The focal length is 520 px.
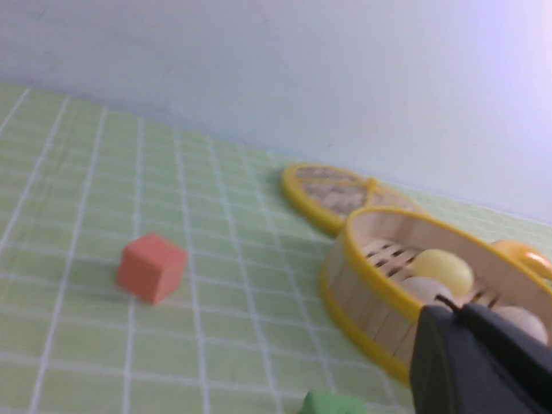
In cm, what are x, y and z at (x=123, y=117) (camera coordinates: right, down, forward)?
(-21.0, -12.4, 71.1)

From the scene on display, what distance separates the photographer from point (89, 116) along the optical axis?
2.165ft

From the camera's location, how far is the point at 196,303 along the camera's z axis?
15.82 inches

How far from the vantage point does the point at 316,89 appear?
2.484 ft

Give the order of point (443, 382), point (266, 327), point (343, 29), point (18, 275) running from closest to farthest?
point (443, 382) < point (18, 275) < point (266, 327) < point (343, 29)

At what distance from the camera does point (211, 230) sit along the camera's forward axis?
0.518 meters

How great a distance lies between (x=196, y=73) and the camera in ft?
2.316

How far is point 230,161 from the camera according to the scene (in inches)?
27.95

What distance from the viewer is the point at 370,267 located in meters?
0.400

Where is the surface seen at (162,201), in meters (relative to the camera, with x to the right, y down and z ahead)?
(-0.118, -0.006, 0.536)

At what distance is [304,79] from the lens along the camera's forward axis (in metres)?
0.745

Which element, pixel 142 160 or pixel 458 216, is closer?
pixel 142 160

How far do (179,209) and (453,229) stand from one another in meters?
0.284

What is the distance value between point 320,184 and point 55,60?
1.222 feet

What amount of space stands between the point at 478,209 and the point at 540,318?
46.2 centimetres

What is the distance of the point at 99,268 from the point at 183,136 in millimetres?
364

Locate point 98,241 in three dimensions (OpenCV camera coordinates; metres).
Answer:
(-0.149, 0.029, 0.429)

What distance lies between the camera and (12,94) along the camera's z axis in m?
0.627

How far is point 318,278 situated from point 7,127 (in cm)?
36.6

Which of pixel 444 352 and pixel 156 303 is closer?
pixel 444 352

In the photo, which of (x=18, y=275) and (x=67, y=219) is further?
(x=67, y=219)

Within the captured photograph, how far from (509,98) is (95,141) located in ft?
2.053

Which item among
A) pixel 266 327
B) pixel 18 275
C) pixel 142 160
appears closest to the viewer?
pixel 18 275
